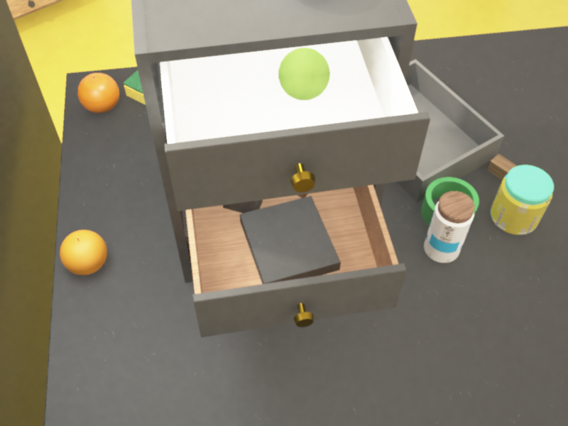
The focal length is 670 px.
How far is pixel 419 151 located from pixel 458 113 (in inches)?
25.24

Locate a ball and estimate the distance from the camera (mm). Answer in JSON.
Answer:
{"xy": [304, 74], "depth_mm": 833}

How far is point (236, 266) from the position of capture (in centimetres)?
101.9

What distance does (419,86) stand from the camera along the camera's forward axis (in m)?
1.433

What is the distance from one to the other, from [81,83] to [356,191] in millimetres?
637

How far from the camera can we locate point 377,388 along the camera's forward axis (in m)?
1.055

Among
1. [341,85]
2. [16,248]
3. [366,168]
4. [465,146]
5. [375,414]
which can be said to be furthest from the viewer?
[465,146]

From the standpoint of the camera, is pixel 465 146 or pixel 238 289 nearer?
pixel 238 289

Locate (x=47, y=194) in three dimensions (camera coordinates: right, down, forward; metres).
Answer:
(-0.517, -0.040, 1.476)

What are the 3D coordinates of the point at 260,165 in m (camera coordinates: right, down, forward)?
(-0.026, -0.052, 0.739)

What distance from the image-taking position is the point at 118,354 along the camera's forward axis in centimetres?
108.6

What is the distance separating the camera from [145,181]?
4.263ft

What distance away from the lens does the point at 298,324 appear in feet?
2.976

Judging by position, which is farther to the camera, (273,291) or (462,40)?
(462,40)

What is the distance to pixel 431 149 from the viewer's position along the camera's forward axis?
1346 mm

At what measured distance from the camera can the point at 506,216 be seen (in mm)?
1199

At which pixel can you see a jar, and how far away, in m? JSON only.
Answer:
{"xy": [522, 199], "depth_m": 1.153}

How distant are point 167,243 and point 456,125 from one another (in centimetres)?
63.4

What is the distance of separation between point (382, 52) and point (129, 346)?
0.615 m

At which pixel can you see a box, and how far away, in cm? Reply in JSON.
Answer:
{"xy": [289, 241], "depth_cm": 101.9}
